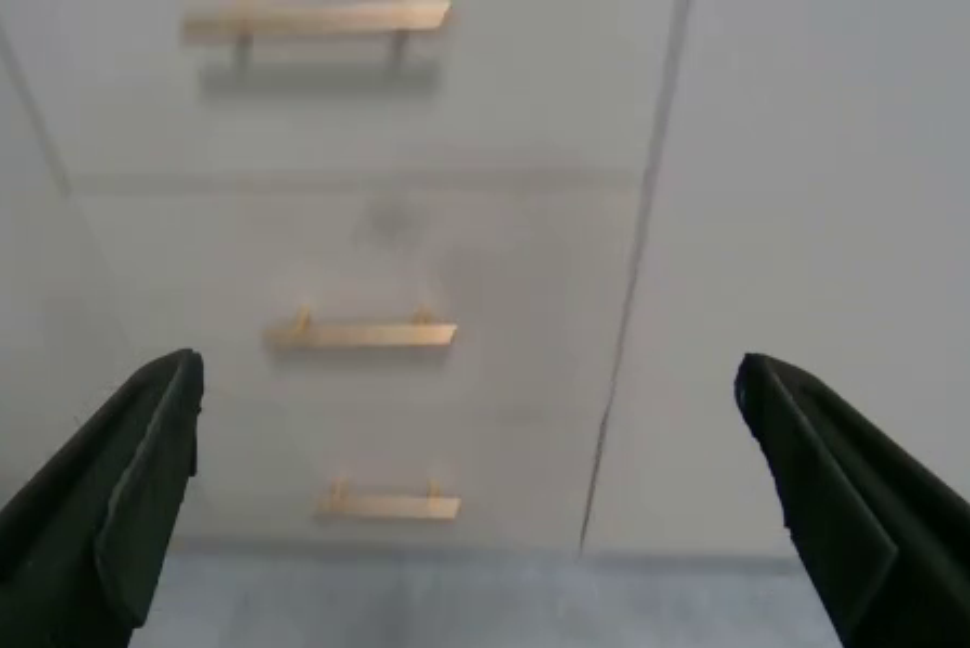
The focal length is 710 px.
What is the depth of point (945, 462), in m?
0.64
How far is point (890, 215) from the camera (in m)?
0.46
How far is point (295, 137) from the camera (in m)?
0.45
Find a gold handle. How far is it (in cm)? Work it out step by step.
Position in the image: (343, 506)
Opposite edges: (324, 497), (460, 502)
Span in the image = sqrt((460 - 324)**2 + (502 - 497)**2) = 136 px
Actual span ~ 14.2 cm
Depth = focal length * actual span / span in the image = 710 * 14.2 / 136 = 74.1 cm
